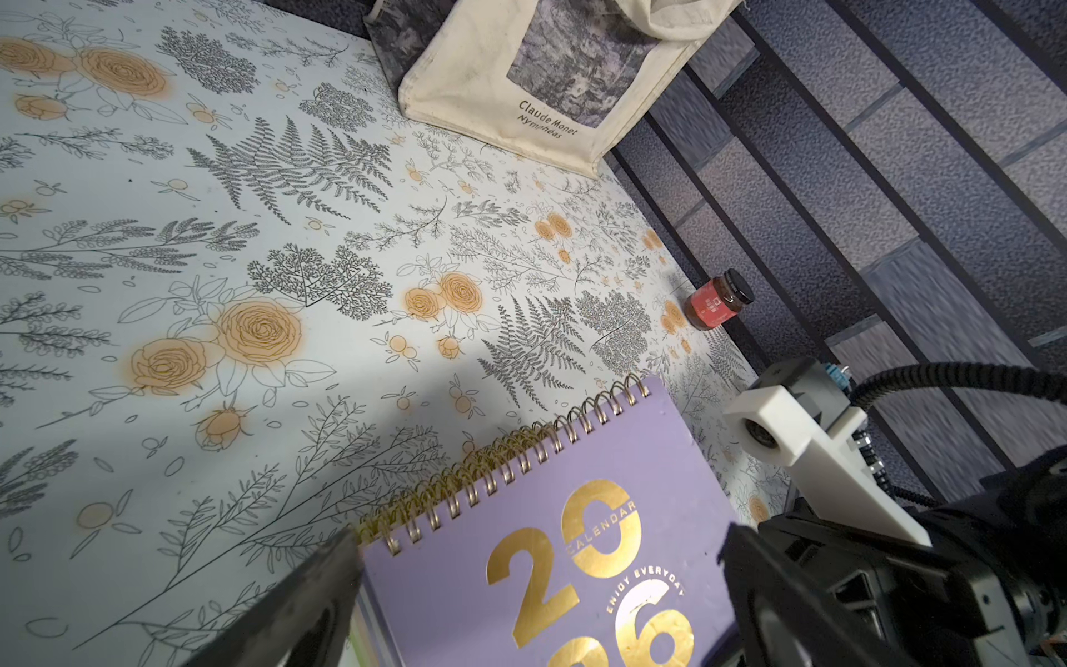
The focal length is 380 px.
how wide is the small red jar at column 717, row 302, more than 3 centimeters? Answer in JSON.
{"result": true}
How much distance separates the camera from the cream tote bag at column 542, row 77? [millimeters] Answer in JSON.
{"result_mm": 444}
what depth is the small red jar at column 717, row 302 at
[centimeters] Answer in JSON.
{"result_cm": 55.2}
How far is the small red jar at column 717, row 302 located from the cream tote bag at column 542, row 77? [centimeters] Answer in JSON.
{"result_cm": 36.9}
